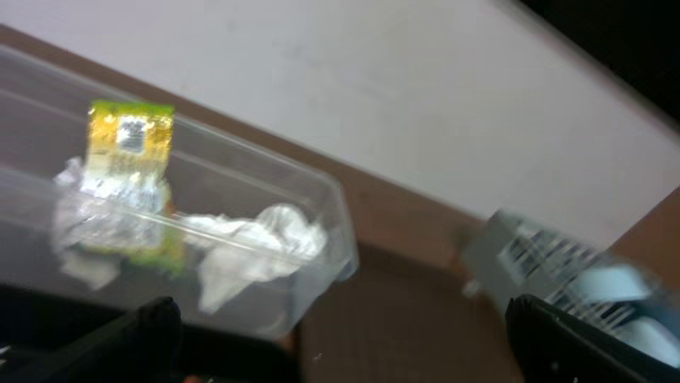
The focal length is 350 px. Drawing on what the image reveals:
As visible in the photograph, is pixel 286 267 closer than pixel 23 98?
Yes

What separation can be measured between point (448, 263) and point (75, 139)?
50.3 cm

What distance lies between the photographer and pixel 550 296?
43.7 centimetres

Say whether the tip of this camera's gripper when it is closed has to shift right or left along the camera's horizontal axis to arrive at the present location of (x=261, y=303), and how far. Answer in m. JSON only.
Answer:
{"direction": "left", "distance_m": 0.059}

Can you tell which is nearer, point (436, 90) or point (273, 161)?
point (273, 161)

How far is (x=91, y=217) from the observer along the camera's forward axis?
22.0 cm

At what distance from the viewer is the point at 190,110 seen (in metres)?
0.528

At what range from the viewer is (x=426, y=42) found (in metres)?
0.566

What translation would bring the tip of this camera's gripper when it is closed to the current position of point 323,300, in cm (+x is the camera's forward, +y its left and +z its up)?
(25.2, 1.8, -7.5)

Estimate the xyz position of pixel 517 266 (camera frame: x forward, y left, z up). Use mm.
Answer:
(490, -250, -106)

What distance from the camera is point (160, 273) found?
24.3cm

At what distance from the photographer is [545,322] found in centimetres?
7.7

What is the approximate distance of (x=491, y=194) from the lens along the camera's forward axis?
2.528 feet

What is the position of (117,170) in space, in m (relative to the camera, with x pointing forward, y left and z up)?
(0.241, 0.158, 0.015)

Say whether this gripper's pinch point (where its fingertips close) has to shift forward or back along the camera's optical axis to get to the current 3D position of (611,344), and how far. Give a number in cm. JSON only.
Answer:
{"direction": "back", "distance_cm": 3.1}

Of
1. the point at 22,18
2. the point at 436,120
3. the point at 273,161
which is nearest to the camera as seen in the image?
the point at 273,161

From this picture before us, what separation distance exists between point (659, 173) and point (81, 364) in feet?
3.676

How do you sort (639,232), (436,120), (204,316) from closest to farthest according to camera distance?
(204,316) < (436,120) < (639,232)

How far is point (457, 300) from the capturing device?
469 mm

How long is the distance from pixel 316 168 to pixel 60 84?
369 millimetres

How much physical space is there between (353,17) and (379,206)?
30.4 centimetres

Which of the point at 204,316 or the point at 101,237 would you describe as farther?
the point at 204,316

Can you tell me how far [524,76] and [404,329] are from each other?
51.7 centimetres

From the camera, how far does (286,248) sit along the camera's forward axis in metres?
0.302

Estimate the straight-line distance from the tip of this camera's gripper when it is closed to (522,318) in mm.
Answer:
47

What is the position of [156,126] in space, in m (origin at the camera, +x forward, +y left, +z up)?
(0.274, 0.148, 0.053)

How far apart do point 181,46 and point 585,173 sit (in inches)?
34.03
